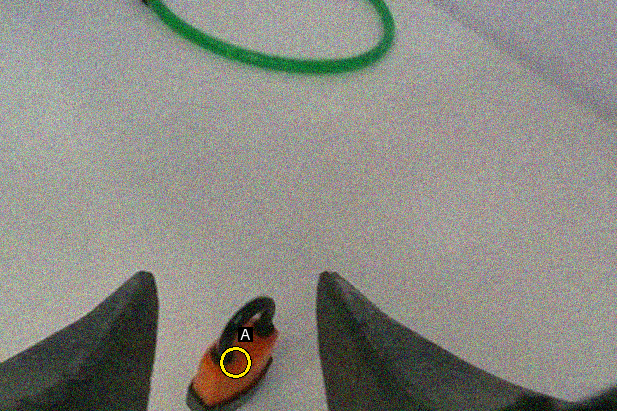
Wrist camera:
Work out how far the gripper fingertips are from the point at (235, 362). 119 millimetres
